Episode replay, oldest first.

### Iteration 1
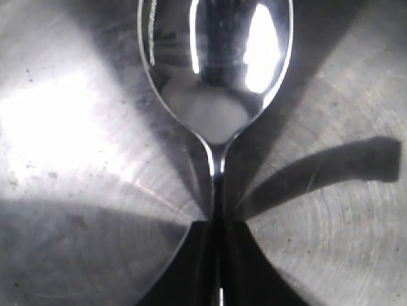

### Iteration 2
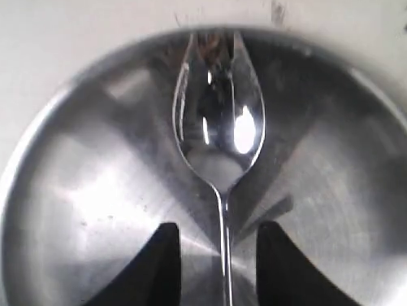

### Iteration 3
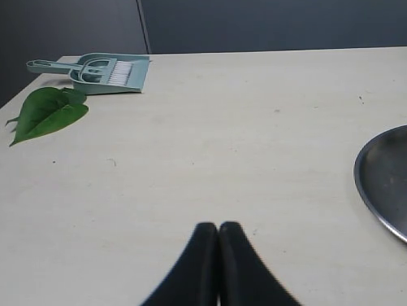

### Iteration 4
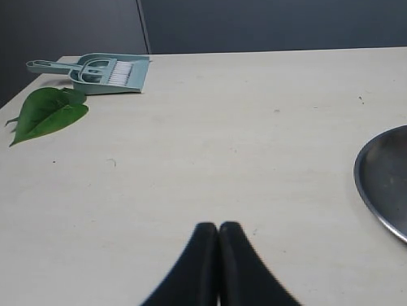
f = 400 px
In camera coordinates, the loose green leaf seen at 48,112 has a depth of 549 millimeters.
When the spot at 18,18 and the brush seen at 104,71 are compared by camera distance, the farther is the spot at 18,18.
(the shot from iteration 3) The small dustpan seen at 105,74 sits 619 millimeters from the camera.
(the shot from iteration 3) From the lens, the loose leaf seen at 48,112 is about 549 millimeters away.
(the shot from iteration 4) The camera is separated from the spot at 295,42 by 946 millimeters.
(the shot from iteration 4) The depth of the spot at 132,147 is 474 millimeters.
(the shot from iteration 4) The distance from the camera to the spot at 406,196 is 359 millimeters.
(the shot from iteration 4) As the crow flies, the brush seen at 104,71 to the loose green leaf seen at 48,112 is 122 millimeters.
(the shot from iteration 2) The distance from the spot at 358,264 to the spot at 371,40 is 103 millimeters.
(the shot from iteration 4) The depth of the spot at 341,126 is 464 millimeters.
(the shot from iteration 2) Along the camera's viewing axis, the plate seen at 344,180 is 184 millimeters out.
